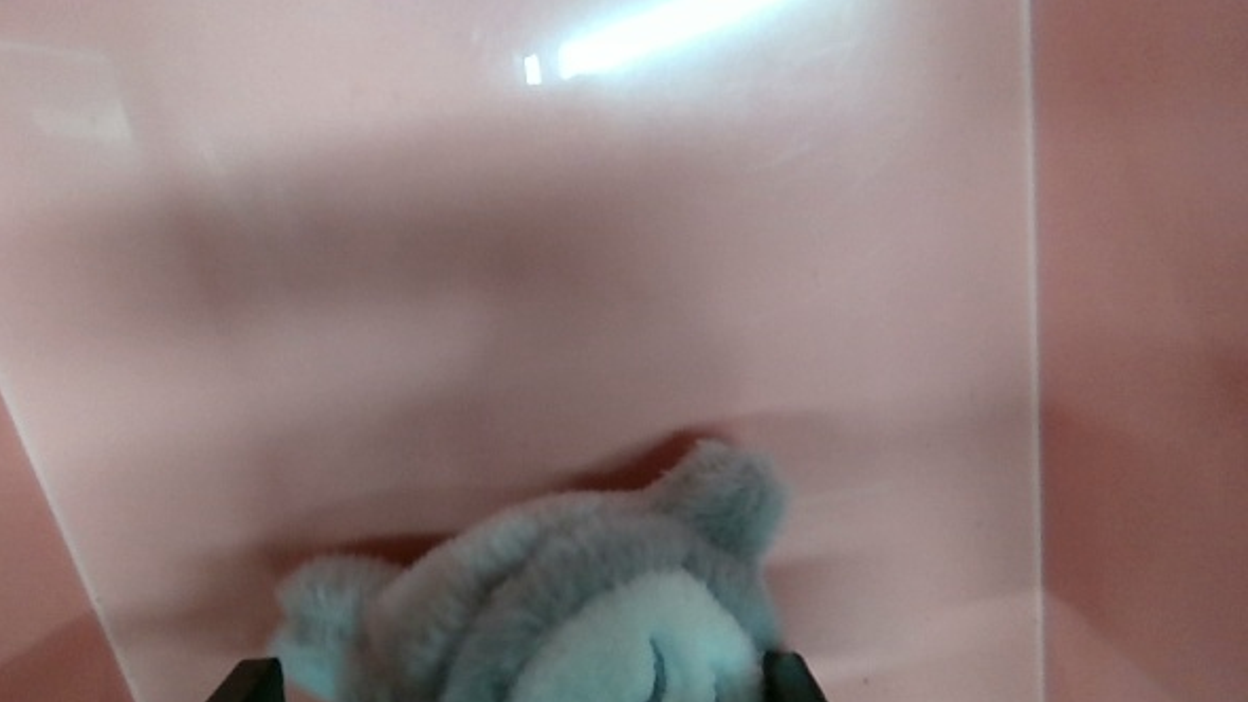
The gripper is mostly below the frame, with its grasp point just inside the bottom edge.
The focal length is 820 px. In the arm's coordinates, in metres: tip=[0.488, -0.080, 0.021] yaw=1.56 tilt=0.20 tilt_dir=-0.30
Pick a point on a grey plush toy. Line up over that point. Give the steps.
Grey plush toy: at (570, 698)
Going straight down, the gripper lands at: (522, 671)
Gap right in the picture ≈ 0.012 m
Gap up in the picture ≈ 0.013 m, ignoring height (the point only appears below the landing spot because of the viewpoint)
Picture right, in the arm's axes = (cos(yaw), sin(yaw)) = (cos(1.56), sin(1.56)) = (0.011, 1.000)
Picture up, in the arm's axes = (-sin(yaw), cos(yaw)) = (-1.000, 0.011)
Move = gap right · picture right + gap up · picture up = 0.012 · (0.011, 1.000) + 0.013 · (-1.000, 0.011) = (-0.013, 0.012) m
New position = tip + move = (0.488, -0.080) + (-0.013, 0.012) = (0.475, -0.068) m
Distance to move = √((-0.013)² + 0.012²) = 0.018 m
Lined up before moving (within 0.02 m)? 0.018 < 0.02, so yes
